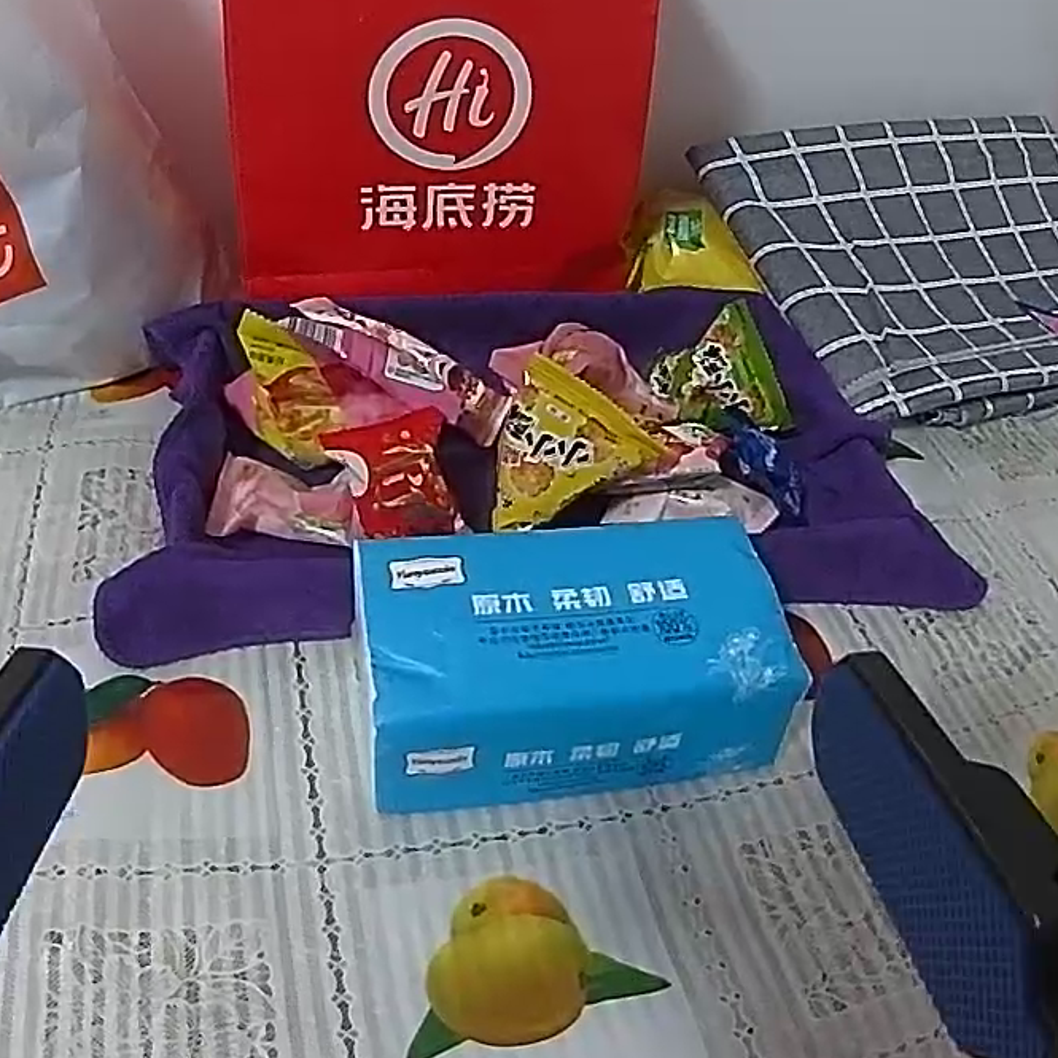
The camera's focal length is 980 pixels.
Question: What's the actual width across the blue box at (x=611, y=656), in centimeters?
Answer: About 9.7 centimeters

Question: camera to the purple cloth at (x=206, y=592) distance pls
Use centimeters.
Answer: About 37.2 centimeters

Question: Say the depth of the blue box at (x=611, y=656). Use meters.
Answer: About 0.318 meters

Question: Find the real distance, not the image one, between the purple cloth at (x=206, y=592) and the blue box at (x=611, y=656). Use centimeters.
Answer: About 15.9 centimeters

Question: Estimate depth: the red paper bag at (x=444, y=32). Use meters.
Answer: About 0.465 meters

